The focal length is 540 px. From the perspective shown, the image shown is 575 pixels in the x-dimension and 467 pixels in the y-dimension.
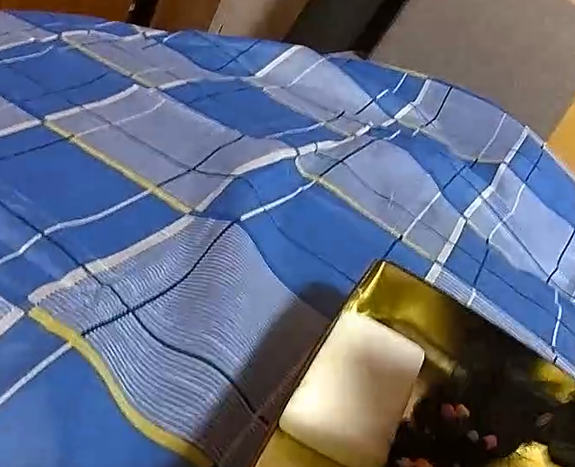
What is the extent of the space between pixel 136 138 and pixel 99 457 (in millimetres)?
302

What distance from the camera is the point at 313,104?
2.277 ft

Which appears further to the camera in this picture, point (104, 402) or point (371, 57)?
point (371, 57)

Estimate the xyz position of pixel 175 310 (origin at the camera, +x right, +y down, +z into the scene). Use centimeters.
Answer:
(-6.4, 4.3, 30.0)

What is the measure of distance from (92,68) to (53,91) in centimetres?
8.3

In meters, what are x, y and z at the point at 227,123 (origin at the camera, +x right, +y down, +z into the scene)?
(-0.059, -0.112, 0.531)

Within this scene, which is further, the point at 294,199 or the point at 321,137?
the point at 321,137

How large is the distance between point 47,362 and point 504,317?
1.217 feet

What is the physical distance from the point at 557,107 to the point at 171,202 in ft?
2.80

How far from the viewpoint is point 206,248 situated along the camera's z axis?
351 mm

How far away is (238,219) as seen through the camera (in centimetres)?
37.3

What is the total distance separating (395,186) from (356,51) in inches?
27.01

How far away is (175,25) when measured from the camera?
126.5cm

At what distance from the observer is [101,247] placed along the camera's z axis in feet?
1.05

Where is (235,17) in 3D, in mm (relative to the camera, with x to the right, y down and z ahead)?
(-146, -620, 1434)

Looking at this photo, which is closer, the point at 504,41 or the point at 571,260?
the point at 571,260

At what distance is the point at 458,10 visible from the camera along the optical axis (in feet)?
3.23

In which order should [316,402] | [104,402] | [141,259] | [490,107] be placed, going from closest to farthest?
[104,402] < [316,402] < [141,259] < [490,107]

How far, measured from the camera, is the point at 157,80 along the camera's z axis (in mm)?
568

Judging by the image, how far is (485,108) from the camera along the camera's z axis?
79.8cm

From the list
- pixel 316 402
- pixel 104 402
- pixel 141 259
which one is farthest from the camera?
pixel 141 259

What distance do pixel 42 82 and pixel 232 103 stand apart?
0.21 metres

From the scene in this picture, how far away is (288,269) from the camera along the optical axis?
1.224 ft
